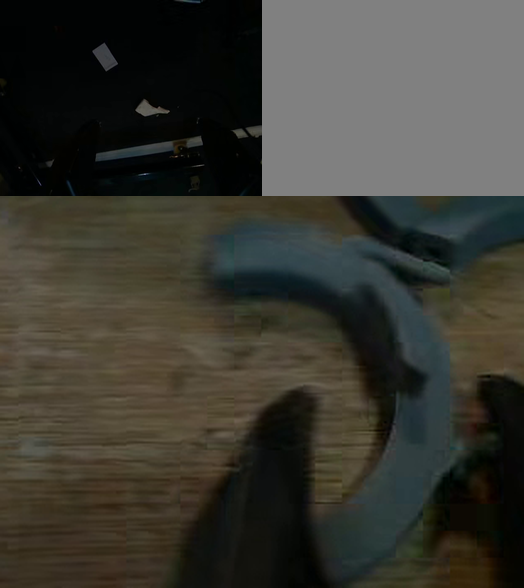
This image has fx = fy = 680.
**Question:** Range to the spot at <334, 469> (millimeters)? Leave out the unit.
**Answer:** 111

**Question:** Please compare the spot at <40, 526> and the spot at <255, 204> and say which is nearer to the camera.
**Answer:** spot at <40, 526>

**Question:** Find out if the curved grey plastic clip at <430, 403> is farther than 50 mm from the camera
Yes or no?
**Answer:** Yes.

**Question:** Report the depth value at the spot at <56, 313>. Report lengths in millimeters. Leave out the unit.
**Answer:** 139

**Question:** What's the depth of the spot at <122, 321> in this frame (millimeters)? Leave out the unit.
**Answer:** 136

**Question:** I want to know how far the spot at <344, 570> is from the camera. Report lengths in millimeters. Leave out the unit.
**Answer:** 88

